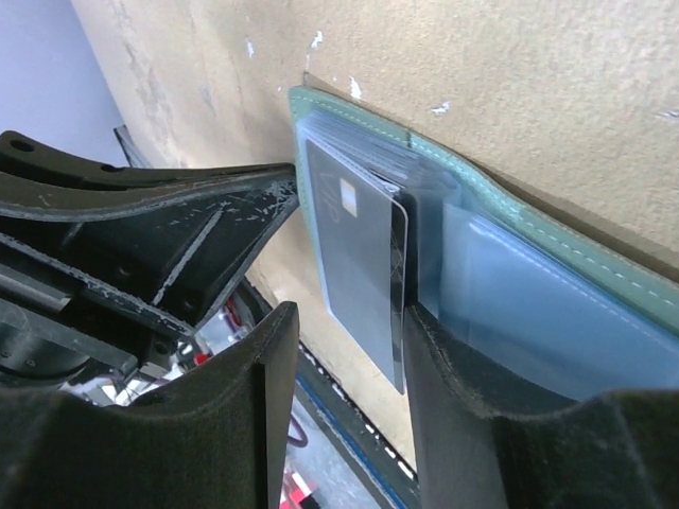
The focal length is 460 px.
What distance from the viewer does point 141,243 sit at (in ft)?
0.610

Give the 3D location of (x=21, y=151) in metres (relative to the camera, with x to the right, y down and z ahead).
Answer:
(-0.127, -0.041, 0.187)

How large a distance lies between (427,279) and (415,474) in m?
0.197

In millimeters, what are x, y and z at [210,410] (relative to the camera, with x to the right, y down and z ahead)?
(-17, 21, 61)

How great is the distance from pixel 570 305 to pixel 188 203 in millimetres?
142

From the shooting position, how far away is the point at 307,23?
0.148 metres

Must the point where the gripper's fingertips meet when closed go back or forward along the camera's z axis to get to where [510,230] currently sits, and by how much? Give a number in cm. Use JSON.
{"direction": "back", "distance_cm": 4.0}

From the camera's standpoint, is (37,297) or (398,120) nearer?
(398,120)

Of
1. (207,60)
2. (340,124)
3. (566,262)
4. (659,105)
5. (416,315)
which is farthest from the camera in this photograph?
(207,60)

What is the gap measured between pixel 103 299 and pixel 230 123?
12.0cm

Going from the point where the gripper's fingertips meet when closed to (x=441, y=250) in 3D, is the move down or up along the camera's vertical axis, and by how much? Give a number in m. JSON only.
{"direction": "up", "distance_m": 0.019}

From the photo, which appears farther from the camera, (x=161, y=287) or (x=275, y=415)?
(x=161, y=287)

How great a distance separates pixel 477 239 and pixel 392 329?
0.055m

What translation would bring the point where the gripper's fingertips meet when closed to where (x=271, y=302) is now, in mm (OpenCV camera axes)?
(-60, 22, 234)

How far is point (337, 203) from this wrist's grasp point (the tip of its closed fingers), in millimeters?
35

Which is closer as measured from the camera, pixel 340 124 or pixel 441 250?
pixel 441 250

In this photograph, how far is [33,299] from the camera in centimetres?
16.8

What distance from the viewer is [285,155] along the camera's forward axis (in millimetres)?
212

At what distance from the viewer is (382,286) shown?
14.9cm

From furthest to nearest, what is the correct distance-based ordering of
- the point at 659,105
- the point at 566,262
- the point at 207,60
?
the point at 207,60 > the point at 566,262 > the point at 659,105

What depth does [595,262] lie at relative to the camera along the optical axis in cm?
9.3

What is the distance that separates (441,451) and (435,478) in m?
0.011

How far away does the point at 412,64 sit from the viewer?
0.118 m

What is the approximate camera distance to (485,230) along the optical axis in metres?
0.110

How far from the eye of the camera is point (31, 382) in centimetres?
19.7

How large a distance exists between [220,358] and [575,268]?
0.077m

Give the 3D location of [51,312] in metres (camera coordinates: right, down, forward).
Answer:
(-0.107, 0.021, 0.172)
